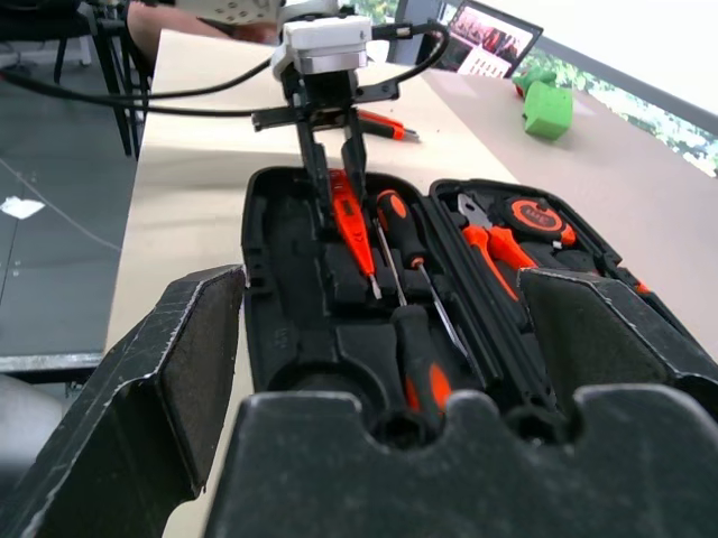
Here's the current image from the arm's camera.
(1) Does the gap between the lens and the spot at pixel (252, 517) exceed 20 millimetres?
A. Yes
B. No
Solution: A
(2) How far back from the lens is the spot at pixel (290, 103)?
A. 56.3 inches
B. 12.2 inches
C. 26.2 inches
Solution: B
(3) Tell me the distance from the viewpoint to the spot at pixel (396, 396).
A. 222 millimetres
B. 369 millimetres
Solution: A
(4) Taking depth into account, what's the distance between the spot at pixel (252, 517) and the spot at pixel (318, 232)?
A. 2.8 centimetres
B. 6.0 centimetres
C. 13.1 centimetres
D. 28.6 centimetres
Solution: D
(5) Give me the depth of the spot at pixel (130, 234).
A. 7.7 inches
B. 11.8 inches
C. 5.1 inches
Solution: B
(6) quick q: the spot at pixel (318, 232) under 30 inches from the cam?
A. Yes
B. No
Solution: A
